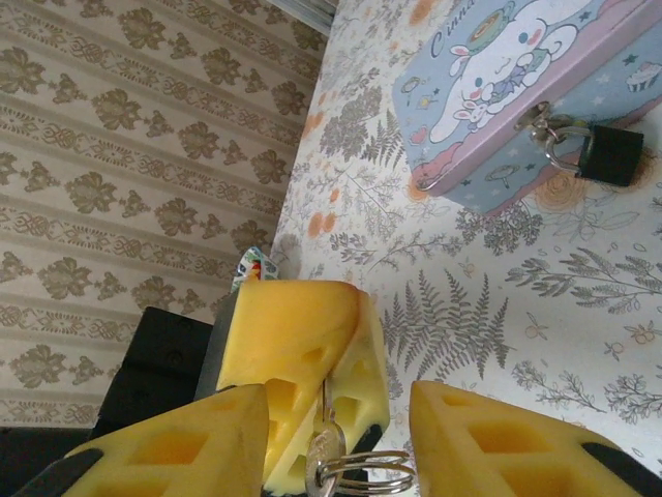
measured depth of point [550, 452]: 6.1 cm.
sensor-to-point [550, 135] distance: 24.3 cm.
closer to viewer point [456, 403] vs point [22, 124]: Point [456, 403].
